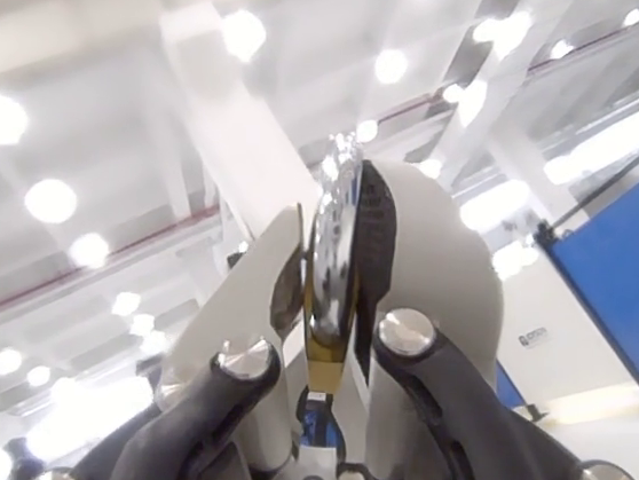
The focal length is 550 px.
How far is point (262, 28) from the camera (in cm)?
421.9
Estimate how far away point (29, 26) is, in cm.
319.1
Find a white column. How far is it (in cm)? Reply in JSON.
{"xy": [257, 167], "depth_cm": 312.9}
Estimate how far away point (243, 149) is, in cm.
316.3
